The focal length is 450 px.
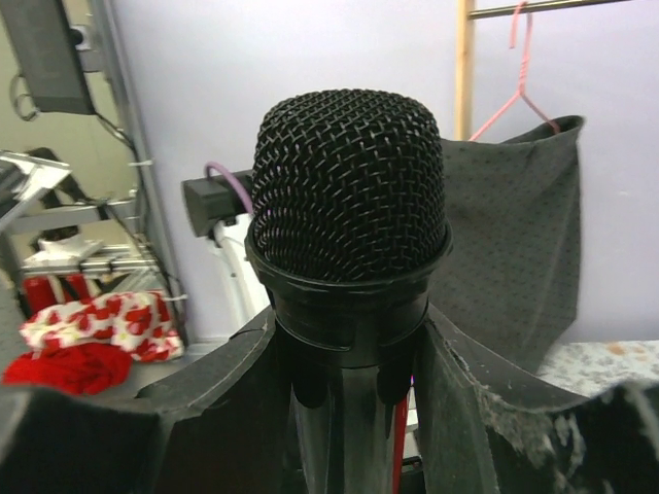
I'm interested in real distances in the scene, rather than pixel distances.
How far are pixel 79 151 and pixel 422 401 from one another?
257.0cm

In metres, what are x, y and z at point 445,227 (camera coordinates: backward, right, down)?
(-0.108, 0.029, -0.005)

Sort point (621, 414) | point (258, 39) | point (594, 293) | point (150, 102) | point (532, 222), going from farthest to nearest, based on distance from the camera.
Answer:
point (594, 293)
point (150, 102)
point (258, 39)
point (532, 222)
point (621, 414)

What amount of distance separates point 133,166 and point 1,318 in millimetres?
1941

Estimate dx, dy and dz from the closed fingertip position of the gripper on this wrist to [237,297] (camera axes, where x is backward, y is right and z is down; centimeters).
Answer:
(-34.5, -10.8, 3.6)

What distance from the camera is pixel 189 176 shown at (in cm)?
79.3

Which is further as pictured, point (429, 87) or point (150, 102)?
point (150, 102)

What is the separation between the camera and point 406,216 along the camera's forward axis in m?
0.09

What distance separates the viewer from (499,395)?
0.217ft

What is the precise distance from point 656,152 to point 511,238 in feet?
1.07

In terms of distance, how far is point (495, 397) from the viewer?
0.213 ft

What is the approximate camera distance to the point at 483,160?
49.9 centimetres

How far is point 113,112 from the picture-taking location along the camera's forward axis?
2.468ft

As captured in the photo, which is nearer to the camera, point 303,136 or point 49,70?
point 303,136

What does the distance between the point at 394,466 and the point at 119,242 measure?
1454 millimetres

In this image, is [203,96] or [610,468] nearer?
[610,468]

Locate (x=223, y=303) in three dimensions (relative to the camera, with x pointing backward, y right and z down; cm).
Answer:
(-89.0, -20.7, 11.1)

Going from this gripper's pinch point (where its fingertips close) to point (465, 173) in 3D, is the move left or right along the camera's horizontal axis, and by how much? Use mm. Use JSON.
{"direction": "right", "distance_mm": 145}

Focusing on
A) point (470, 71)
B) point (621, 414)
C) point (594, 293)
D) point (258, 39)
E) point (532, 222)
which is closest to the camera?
point (621, 414)

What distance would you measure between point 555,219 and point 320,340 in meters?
0.65

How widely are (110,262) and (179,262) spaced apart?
584 millimetres

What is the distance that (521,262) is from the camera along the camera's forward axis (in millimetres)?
639

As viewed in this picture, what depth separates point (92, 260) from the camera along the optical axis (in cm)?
133.7

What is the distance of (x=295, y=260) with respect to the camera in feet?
0.33

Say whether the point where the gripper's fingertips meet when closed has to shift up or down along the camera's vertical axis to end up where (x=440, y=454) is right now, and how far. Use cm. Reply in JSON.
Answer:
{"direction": "down", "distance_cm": 2.2}

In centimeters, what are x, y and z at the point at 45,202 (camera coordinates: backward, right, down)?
(-89.0, -54.8, -8.6)

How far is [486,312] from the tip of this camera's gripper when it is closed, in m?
0.53
